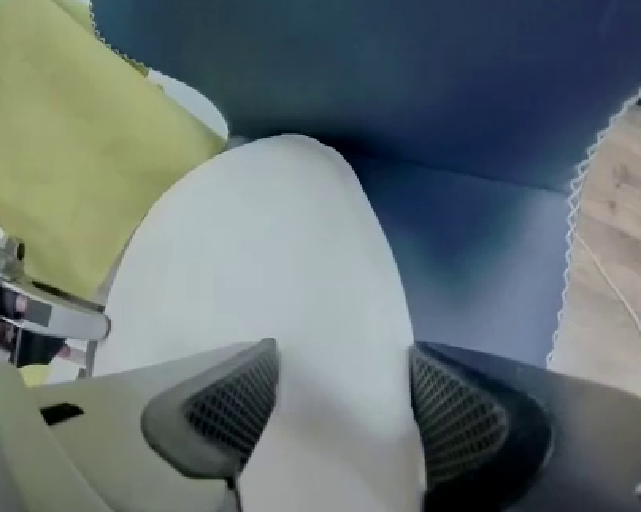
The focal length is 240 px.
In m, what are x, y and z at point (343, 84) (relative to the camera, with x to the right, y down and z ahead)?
(0.013, -0.111, 0.132)

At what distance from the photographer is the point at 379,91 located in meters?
0.122

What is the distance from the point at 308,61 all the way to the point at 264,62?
0.141ft

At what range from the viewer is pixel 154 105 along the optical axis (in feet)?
0.733

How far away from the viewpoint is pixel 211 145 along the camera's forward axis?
0.961ft

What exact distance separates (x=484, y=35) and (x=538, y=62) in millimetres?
26

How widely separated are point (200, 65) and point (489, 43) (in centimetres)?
24.1

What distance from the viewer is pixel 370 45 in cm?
9.6

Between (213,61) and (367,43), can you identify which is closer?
(367,43)

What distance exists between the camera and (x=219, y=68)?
173mm

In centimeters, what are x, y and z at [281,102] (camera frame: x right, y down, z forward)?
(-3.6, -13.0, 18.0)

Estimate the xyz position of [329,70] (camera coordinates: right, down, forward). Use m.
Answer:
(0.004, -0.117, 0.126)

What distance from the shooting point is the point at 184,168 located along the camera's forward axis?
289mm

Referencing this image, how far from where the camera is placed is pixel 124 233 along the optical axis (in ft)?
0.952

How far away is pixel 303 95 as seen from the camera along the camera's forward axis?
0.159m

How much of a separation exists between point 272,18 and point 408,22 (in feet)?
0.280

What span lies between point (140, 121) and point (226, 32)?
0.173 metres

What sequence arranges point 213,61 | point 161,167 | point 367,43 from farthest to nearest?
point 161,167 > point 213,61 > point 367,43

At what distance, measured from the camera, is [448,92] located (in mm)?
98

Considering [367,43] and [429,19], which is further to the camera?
[367,43]

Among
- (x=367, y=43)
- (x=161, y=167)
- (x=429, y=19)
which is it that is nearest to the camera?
(x=429, y=19)

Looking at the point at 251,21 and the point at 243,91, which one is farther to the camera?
the point at 243,91
